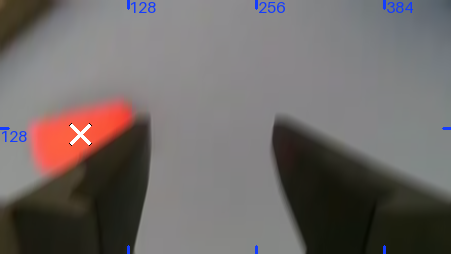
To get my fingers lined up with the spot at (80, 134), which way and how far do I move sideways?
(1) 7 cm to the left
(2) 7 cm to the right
(1) 7 cm to the left
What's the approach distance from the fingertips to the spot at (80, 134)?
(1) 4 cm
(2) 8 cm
(2) 8 cm
